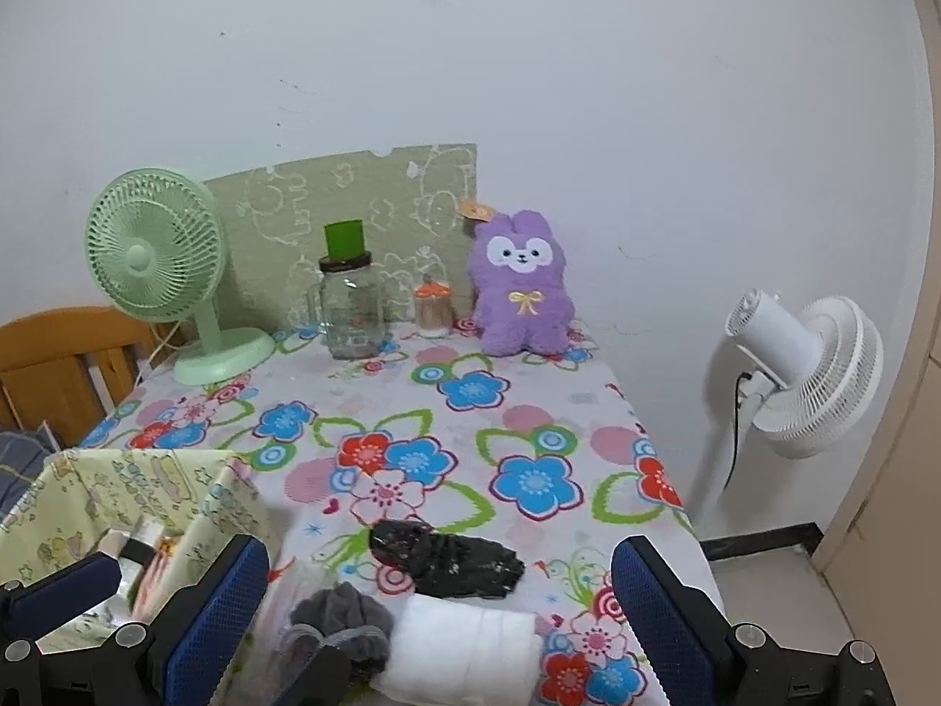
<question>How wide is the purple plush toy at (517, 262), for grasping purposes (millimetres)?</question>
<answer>Around 120 millimetres across.</answer>
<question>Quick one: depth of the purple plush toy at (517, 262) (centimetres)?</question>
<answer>The camera is 58.1 centimetres from the purple plush toy at (517, 262).</answer>
